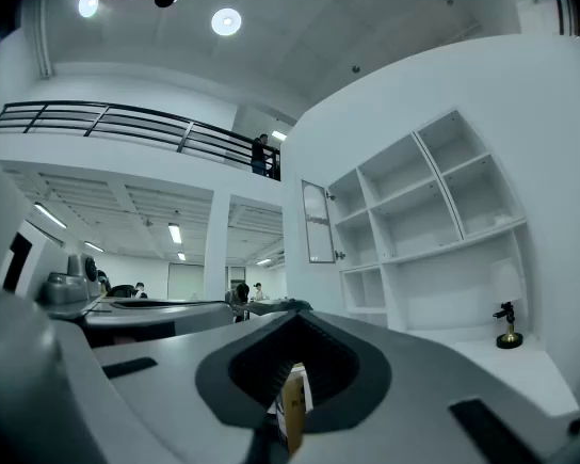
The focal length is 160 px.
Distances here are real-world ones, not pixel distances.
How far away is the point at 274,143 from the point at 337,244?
443.3cm

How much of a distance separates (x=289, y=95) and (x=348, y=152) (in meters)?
3.837

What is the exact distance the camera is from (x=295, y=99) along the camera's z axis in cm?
380.8

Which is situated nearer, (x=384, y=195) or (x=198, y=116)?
(x=384, y=195)

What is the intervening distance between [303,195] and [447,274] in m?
0.976

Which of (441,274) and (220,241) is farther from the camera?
(220,241)

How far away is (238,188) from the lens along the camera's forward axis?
2139 millimetres

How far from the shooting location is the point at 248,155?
2.810 metres

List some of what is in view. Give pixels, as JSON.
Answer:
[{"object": "brown box", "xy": [295, 400]}]

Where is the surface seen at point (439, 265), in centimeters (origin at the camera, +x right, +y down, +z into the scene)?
(83.1, 18.4, 68.3)

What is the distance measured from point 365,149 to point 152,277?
21.795 feet

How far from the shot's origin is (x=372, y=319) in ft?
3.184

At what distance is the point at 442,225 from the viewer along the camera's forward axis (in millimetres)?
686

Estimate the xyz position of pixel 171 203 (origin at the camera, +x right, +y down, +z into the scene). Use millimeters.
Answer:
(-2115, -512, 2514)

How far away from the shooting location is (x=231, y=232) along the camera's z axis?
3.588 m

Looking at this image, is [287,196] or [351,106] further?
[287,196]

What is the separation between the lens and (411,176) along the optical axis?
0.876 meters

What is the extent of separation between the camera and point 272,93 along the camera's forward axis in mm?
3419
